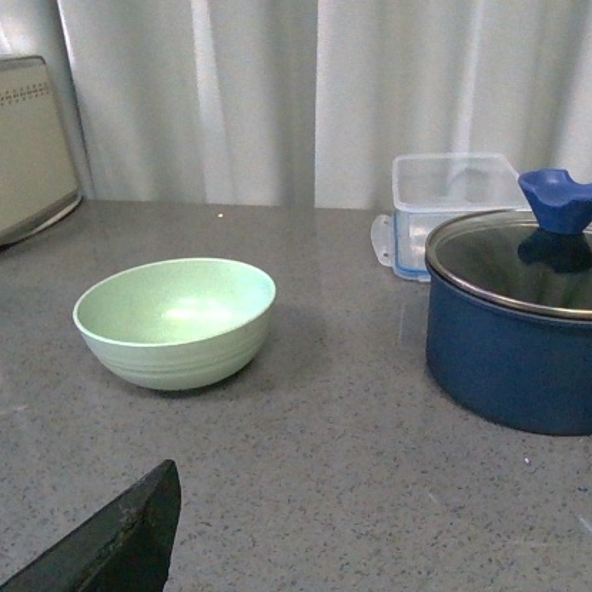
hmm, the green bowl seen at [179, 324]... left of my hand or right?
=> Left.
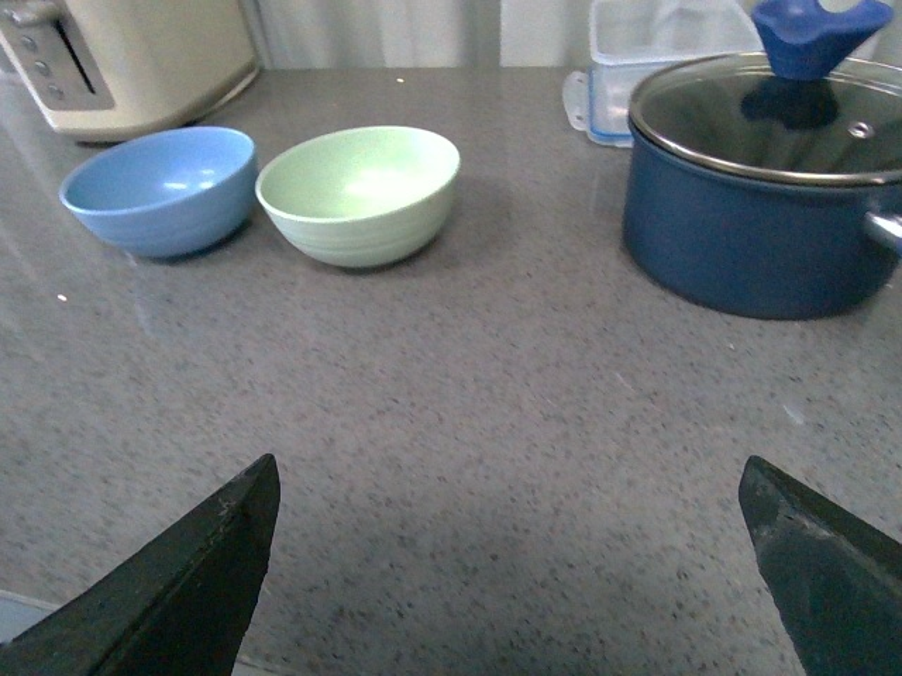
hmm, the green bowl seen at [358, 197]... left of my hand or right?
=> Left.
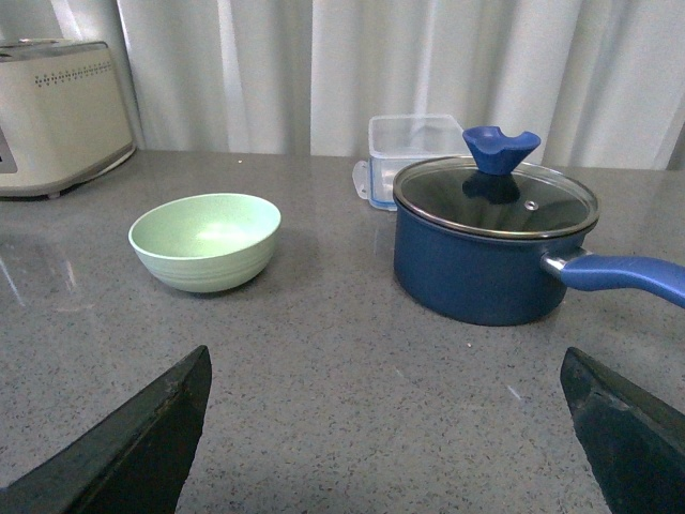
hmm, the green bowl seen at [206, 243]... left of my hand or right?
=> Left.
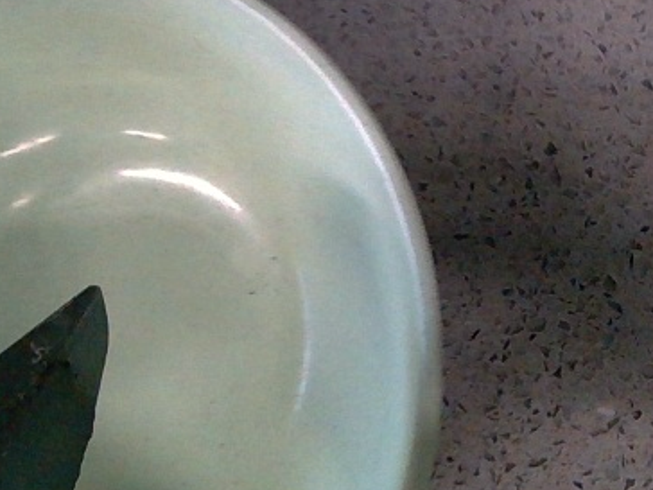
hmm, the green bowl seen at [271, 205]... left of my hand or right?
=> Left.
